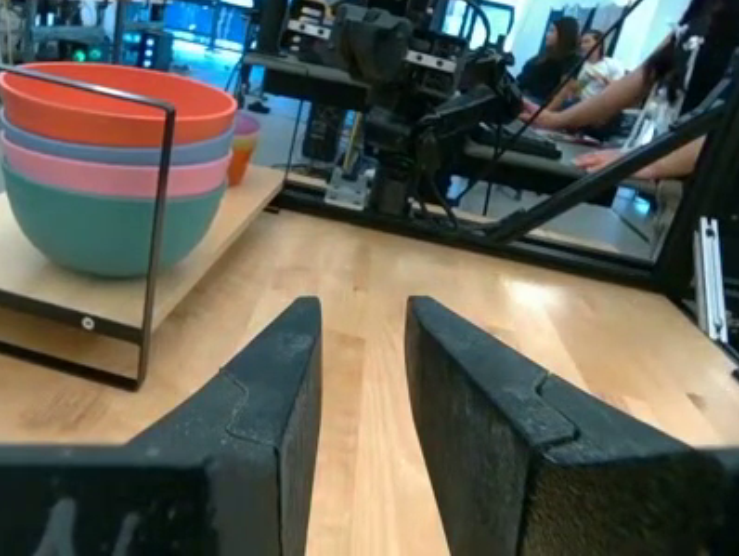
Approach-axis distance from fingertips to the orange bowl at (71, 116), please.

Estimated 9.9 in.

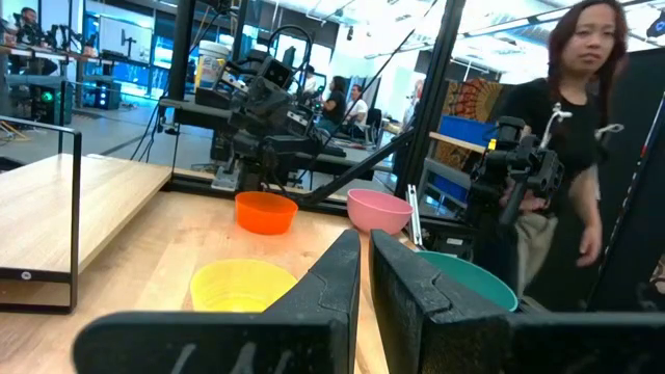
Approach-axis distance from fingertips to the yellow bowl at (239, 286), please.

Estimated 9.5 in.

